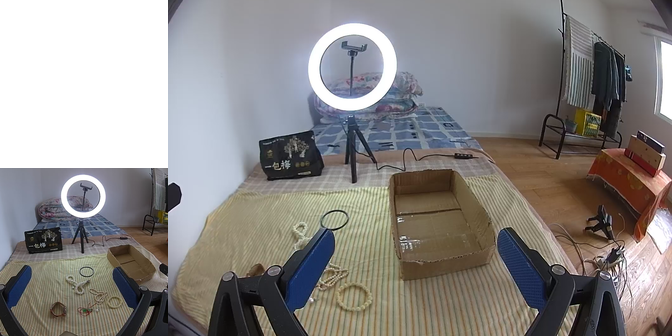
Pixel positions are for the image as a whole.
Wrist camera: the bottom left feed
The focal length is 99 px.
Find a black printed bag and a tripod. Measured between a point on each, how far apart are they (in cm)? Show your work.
Black printed bag: at (43, 240), depth ≈ 60.6 cm
Tripod: at (81, 229), depth ≈ 61.8 cm
Gap in the image plane ≈ 24.8 cm
Depth gap = 61.8 − 60.6 = 1.2 cm
Distance = √(gap in the image plane² + depth gap²) = √(24.8² + 1.2²) = 24.8 cm
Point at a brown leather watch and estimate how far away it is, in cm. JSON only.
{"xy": [58, 309], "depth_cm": 28.0}
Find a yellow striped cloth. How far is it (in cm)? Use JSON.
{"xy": [42, 291], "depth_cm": 35.1}
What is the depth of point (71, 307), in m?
0.29
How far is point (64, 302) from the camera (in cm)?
30.9
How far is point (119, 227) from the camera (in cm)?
197.2
